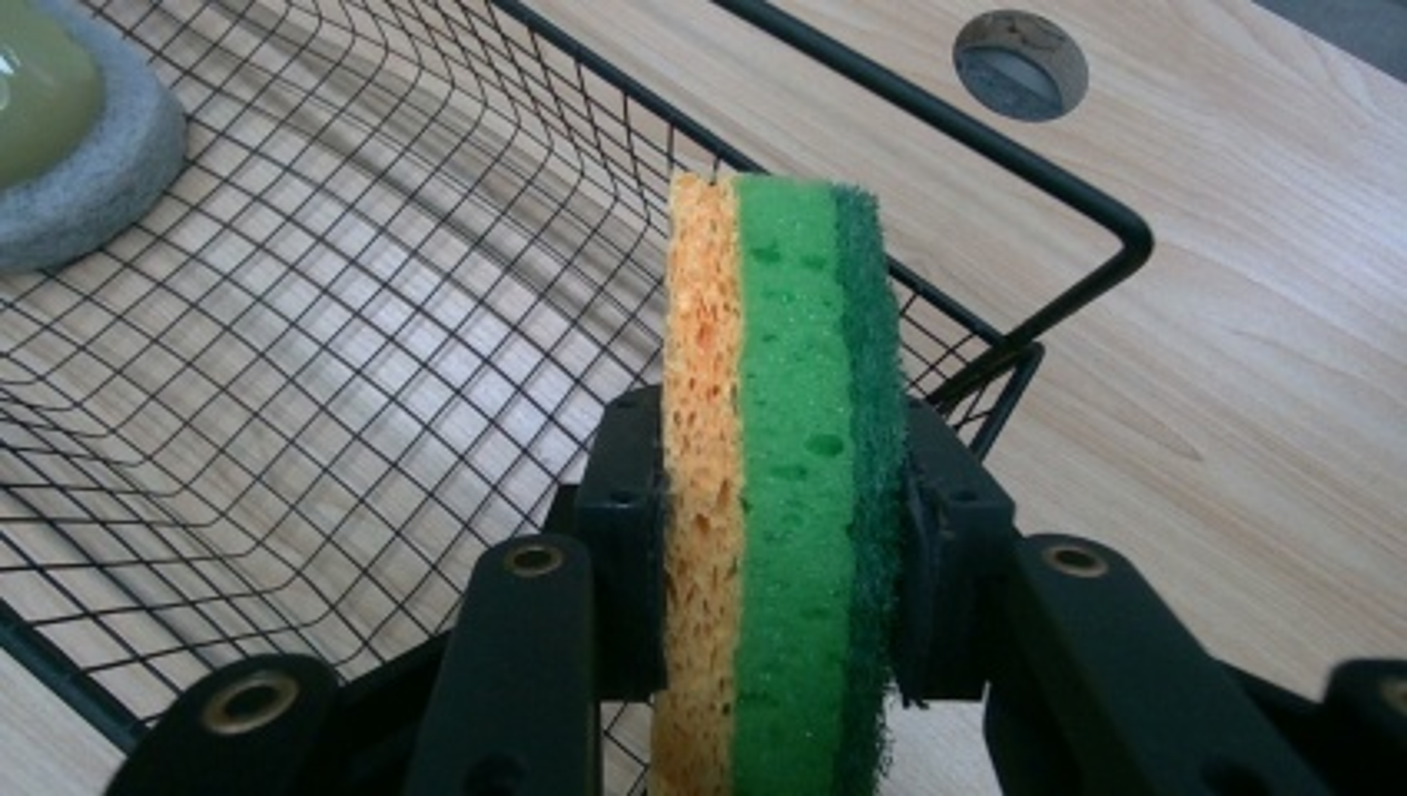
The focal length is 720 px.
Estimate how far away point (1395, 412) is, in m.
0.224
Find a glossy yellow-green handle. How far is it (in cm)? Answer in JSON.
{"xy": [51, 77], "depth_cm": 19.4}
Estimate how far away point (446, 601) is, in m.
0.189
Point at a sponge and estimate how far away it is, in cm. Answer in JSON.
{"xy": [784, 386], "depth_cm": 7.9}
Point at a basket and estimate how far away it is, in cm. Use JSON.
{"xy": [313, 373], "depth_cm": 20.5}
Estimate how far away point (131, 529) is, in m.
0.191
